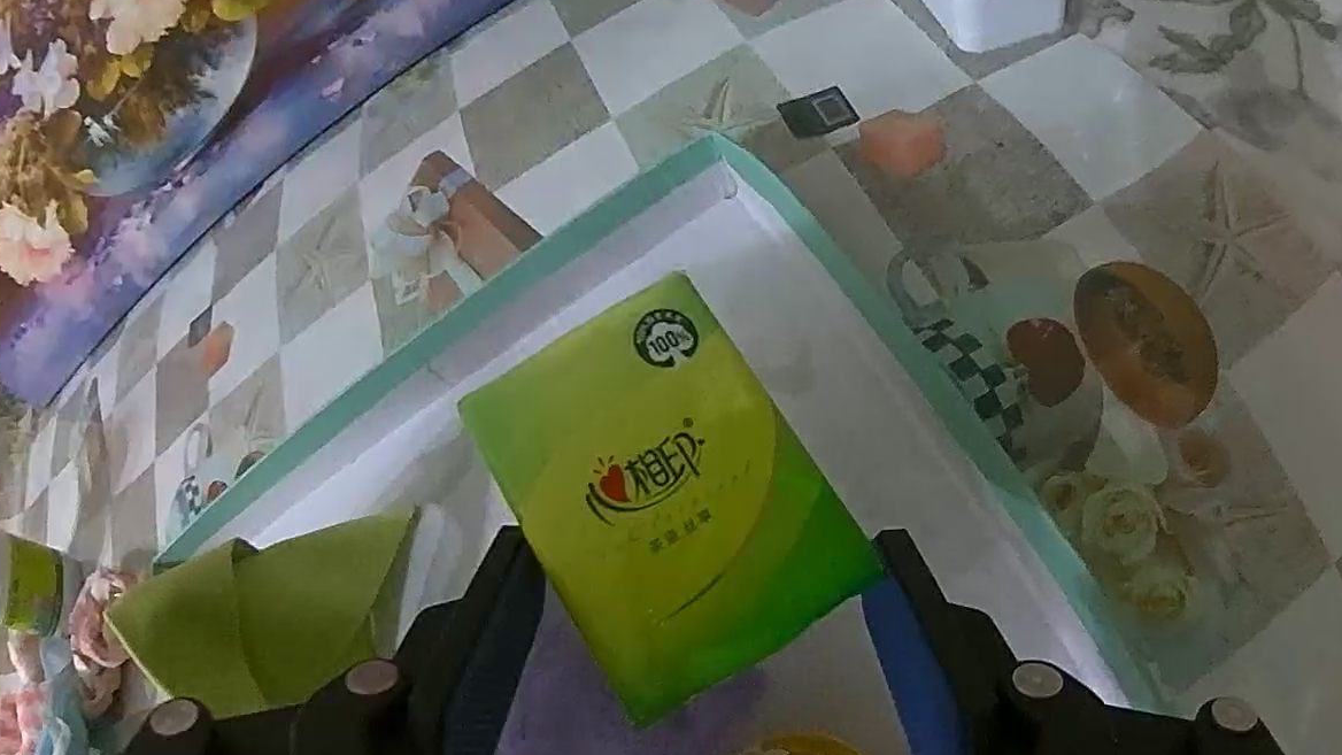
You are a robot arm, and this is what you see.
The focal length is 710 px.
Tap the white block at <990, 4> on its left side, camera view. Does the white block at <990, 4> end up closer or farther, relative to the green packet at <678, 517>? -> Farther
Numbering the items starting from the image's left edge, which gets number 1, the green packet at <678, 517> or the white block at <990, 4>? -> The green packet
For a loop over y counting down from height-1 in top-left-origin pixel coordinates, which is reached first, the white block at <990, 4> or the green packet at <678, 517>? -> The green packet
